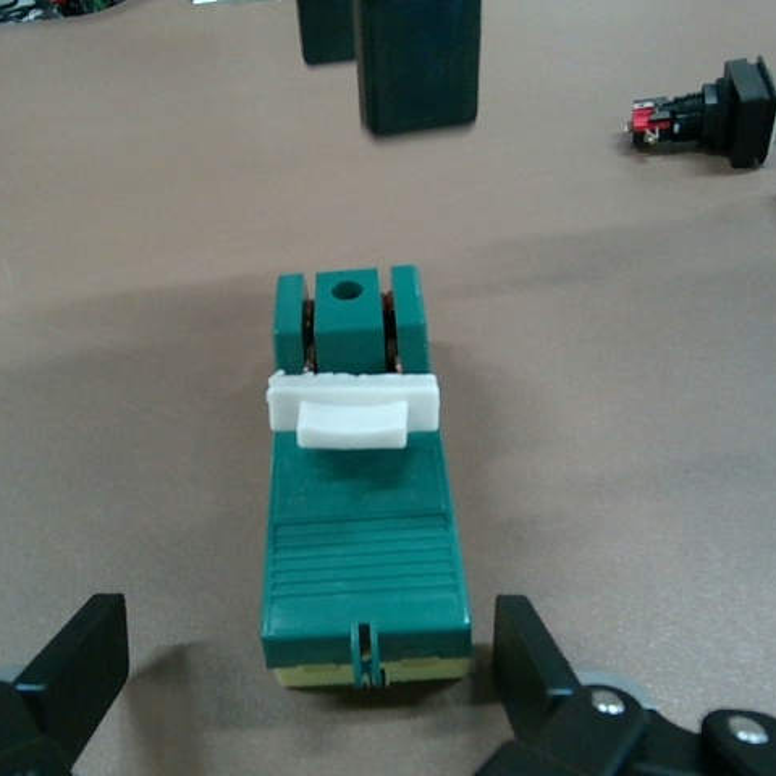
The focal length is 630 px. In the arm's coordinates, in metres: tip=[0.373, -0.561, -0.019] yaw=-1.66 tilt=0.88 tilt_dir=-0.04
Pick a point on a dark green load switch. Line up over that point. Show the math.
Dark green load switch: at (358, 532)
Spot straight below the gripper: (311, 631)
Gap right in the picture ≈ 0.016 m
Gap up in the picture ≈ 0.005 m
Picture right, in the arm's axes = (cos(yaw), sin(yaw)) = (cos(-1.66), sin(-1.66)) = (-0.089, -0.996)
Picture up, in the arm's axes = (-sin(yaw), cos(yaw)) = (0.996, -0.089)
Move = gap right × picture right + gap up × picture up = 0.016 × (-0.089, -0.996) + 0.005 × (0.996, -0.089) = (0.004, -0.016) m
New position = tip + move = (0.373, -0.561) + (0.004, -0.016) = (0.377, -0.577) m
Length of the move = √(0.004² + (-0.016)²) = 0.016 m
Lined up before the move (within 0.02 m)? 0.016 < 0.02, so yes
